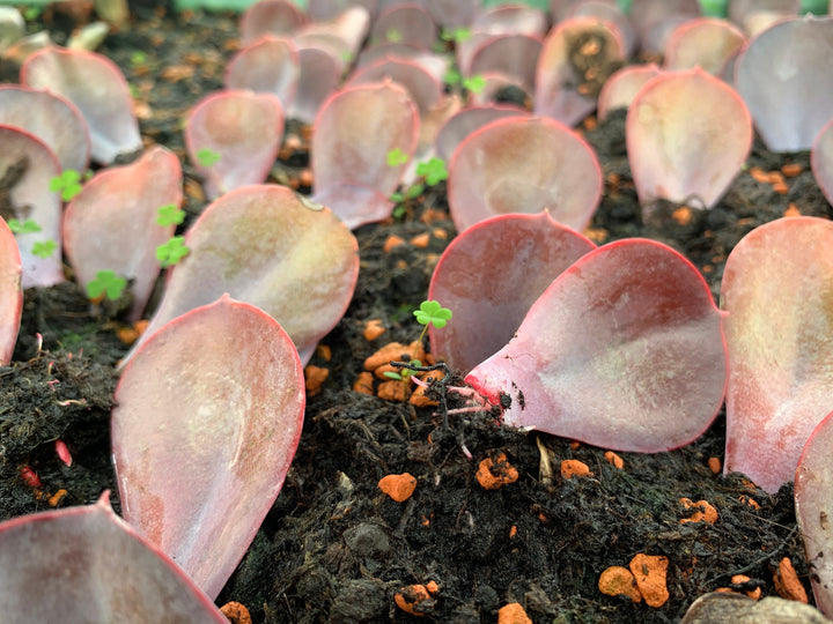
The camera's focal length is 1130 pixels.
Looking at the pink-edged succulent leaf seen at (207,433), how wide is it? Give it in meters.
0.033 m

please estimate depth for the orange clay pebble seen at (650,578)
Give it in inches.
7.3 in

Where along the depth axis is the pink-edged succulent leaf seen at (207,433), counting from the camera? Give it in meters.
0.200 m

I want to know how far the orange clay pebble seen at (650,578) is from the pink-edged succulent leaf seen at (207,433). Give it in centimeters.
8.0 cm

